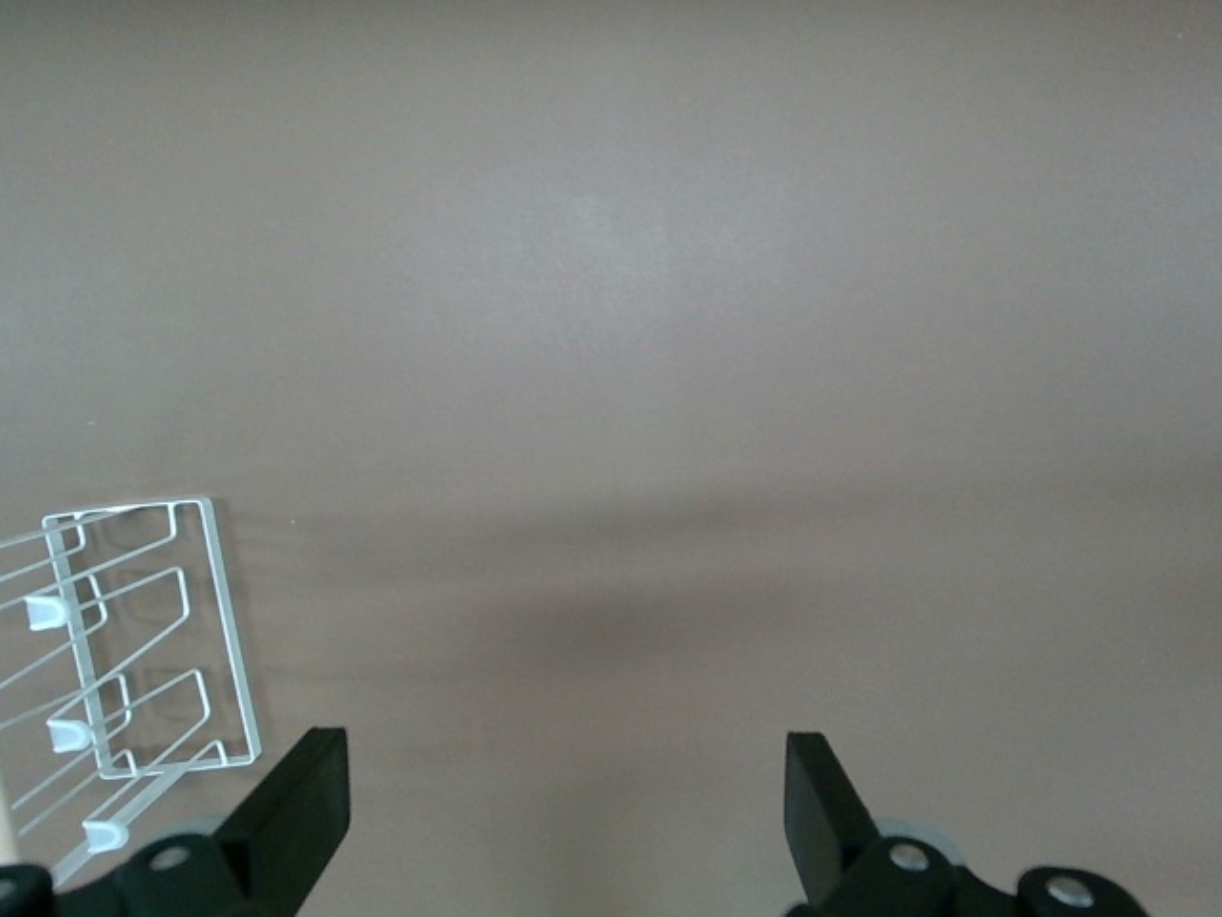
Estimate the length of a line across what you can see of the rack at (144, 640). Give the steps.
Actual size ≈ 24.0 cm
Edges: (84, 508), (143, 810)
Size in pixels = sqrt((143 - 84)^2 + (810 - 508)^2) = 308 px
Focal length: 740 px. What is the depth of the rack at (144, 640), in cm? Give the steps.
Distance = focal length * actual size / size in pixels = 740 * 24.0 / 308 = 57.7 cm
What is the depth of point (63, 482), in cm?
58.6
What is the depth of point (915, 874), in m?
0.100
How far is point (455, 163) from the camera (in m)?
0.538
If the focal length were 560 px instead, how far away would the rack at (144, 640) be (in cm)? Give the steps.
Distance = focal length * actual size / size in pixels = 560 * 24.0 / 308 = 43.6 cm
